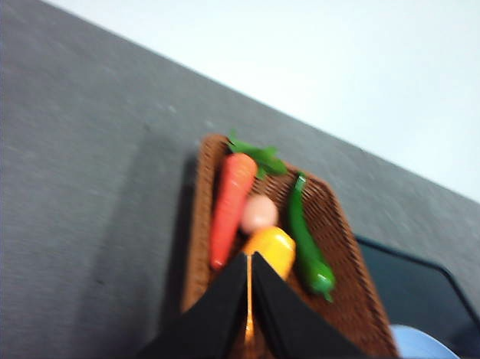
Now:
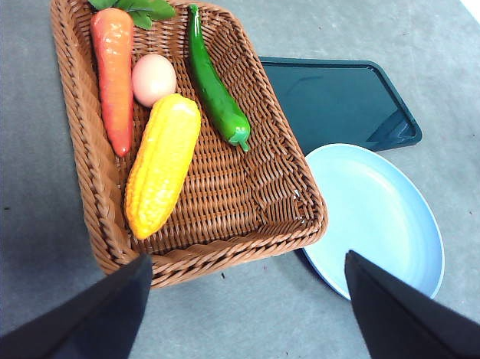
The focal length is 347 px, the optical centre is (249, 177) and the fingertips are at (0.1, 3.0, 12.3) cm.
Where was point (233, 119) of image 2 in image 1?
[319, 267]
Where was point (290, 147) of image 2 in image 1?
[377, 310]
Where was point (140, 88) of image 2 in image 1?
[244, 217]
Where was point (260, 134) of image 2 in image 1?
[344, 290]
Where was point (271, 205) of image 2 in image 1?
out of view
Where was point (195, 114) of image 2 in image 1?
[291, 249]
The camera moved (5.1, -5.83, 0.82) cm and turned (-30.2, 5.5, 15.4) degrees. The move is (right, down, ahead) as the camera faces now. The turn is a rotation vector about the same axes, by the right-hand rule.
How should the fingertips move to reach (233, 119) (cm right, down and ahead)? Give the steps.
Same point in image 1: (319, 267)
Lens distortion: small
With the camera's turn undone = (319, 267) rotated by (30.2, -5.5, -15.4) degrees = (282, 64)
Parallax in y = 64 - 119 = -55 px
Pixels from centre = 64 - 177 = -113 px
Depth = (focal length * move down - pixels from centre * move ahead) / parallax = (347 * (-5.83) - (-113) * 0.82) / (-55) = (-2023.01 - (-92.66)) / (-55) = -1930.35 / (-55) = 35.1 cm
Right of the camera = (x - centre x) * depth / focal length = (233 - 249) * 35.1 / 347 = -1.6 cm
Down from the camera = (y - centre y) * depth / focal length = (119 - 177) * 35.1 / 347 = -5.9 cm
From the fingertips = (right, down, depth) - fingertips = (-1.6, -5.9, 35.1) - (0.1, 3.0, 12.3) = (-1.7, -8.9, 22.8) cm
Is that point where the fingertips would close? no
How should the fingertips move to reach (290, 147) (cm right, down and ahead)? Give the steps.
Same point in image 1: (377, 310)
Lens distortion: small
With the camera's turn undone = (377, 310) rotated by (30.2, -5.5, -15.4) degrees = (341, 90)
Parallax in y = 90 - 147 = -57 px
Pixels from centre = 90 - 177 = -87 px
Depth = (focal length * move down - pixels from centre * move ahead) / parallax = (347 * (-5.83) - (-87) * 0.82) / (-57) = (-2023.01 - (-71.34)) / (-57) = -1951.67 / (-57) = 34.2 cm
Right of the camera = (x - centre x) * depth / focal length = (290 - 249) * 34.2 / 347 = 4.0 cm
Down from the camera = (y - centre y) * depth / focal length = (147 - 177) * 34.2 / 347 = -3.0 cm
From the fingertips = (right, down, depth) - fingertips = (4.0, -3.0, 34.2) - (0.1, 3.0, 12.3) = (3.9, -6.0, 21.9) cm
Is that point where the fingertips would close? no
